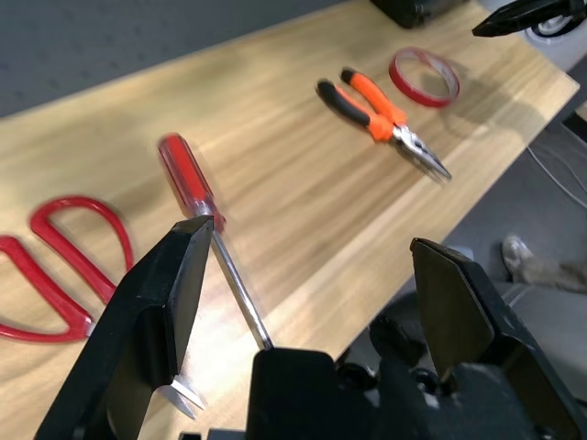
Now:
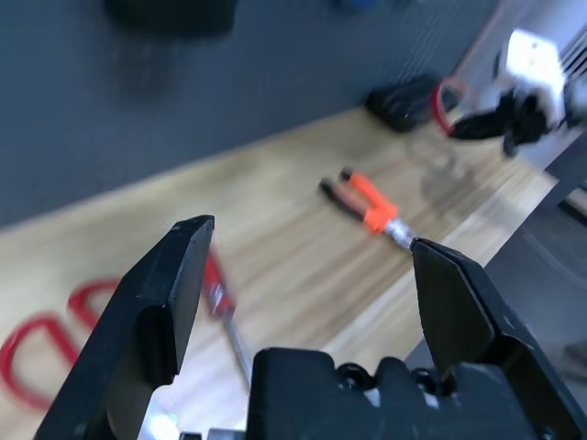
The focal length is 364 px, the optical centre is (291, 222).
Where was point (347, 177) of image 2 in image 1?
[347, 79]
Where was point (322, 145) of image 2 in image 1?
[319, 41]
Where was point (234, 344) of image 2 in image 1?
[226, 263]
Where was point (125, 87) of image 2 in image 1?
out of view
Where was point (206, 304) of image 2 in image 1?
hidden
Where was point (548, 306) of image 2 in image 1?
[542, 226]
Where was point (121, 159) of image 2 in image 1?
[74, 49]
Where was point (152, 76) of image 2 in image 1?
out of view
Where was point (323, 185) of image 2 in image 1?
[321, 87]
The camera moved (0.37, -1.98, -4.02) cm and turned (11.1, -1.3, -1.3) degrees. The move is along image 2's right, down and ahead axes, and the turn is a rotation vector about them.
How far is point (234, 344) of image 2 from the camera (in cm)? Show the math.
In image 1: (226, 263)
Lens distortion: small
Without the rotation = (226, 263) rotated by (-11.1, 1.3, 1.3) degrees = (230, 335)
Parallax in y = 335 - 344 = -9 px, too small to triangulate
Depth by eye ≈ 28.7 cm
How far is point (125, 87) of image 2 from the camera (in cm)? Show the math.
In image 1: out of view, so can't triangulate
Depth by eye ≈ 28.3 cm
